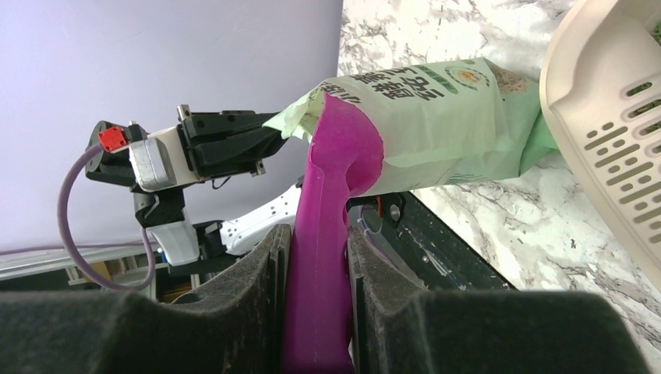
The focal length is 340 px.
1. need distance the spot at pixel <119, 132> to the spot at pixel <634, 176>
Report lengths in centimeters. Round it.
The distance is about 39cm.
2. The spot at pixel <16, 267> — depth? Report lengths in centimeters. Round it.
It's roughly 73cm from the lens.
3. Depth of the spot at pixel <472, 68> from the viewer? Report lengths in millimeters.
Looks like 303mm.
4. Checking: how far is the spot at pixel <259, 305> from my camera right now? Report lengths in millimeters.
76mm from the camera.
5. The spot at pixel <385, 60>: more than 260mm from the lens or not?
Yes
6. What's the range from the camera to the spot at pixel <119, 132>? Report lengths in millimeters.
Approximately 299mm.
